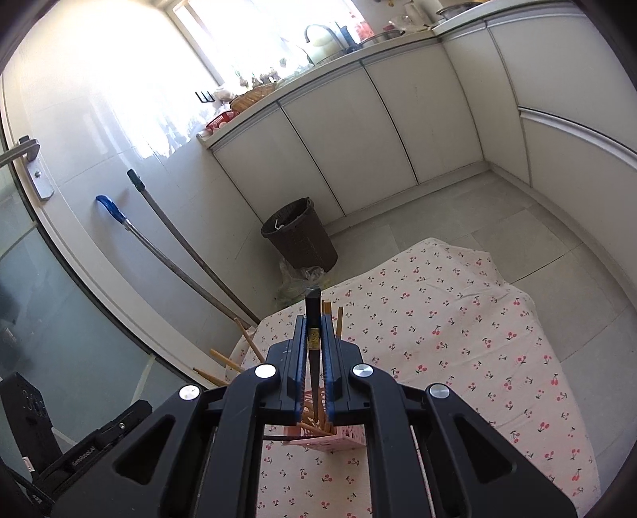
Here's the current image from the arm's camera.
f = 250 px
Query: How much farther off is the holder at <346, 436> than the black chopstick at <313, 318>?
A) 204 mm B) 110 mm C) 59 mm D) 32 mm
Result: B
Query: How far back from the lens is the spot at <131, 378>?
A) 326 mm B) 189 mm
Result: A
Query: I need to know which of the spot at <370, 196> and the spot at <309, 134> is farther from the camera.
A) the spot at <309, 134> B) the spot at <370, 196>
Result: B
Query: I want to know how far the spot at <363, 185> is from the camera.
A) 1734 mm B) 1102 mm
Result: B
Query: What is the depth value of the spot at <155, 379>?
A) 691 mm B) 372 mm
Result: B
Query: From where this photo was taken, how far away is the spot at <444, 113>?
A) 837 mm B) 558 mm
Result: A
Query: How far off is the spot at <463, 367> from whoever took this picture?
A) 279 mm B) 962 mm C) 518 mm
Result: A
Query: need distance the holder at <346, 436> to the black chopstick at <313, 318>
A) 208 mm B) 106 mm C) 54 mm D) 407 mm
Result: A
